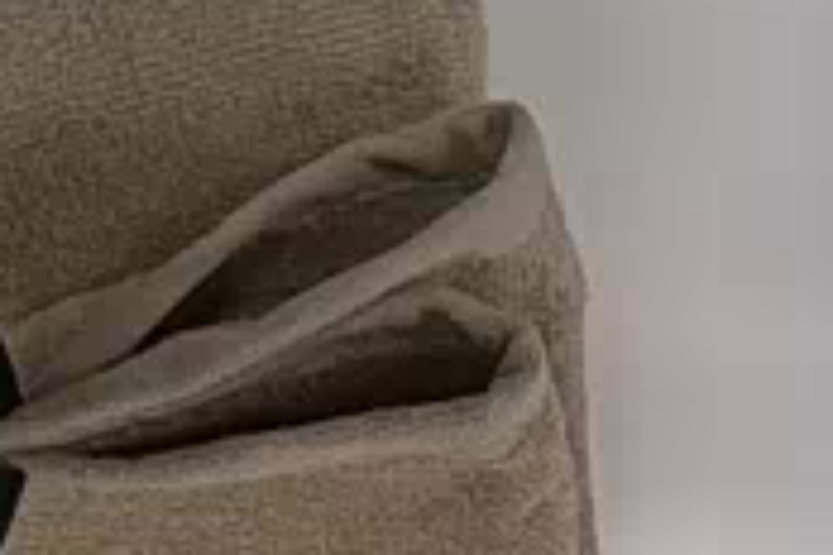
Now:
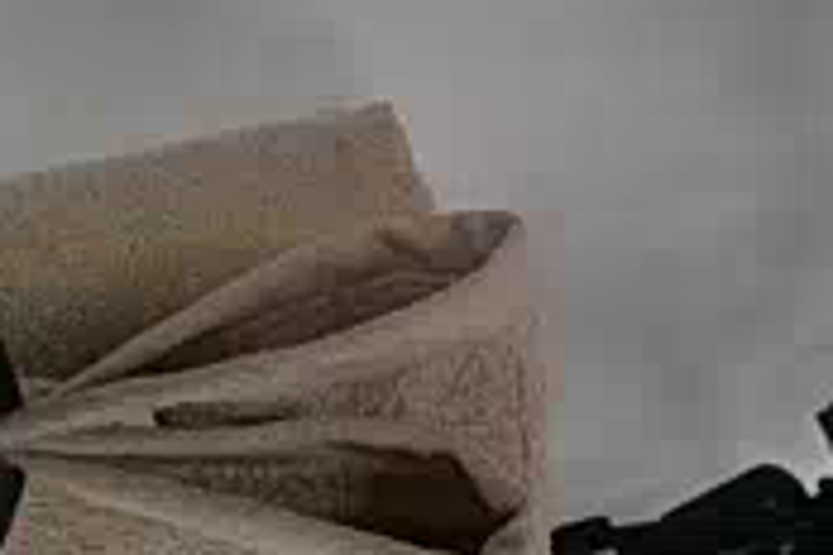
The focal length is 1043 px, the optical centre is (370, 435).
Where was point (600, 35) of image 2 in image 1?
out of view
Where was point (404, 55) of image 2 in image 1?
out of view
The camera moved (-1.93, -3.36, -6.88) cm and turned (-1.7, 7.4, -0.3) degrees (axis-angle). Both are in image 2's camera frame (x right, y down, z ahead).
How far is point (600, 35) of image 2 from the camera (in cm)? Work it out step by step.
In image 1: out of view, so can't triangulate
Depth by eye ≈ 30.3 cm
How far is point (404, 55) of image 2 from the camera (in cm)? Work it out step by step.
In image 1: out of view, so can't triangulate
Depth by eye ≈ 28.4 cm
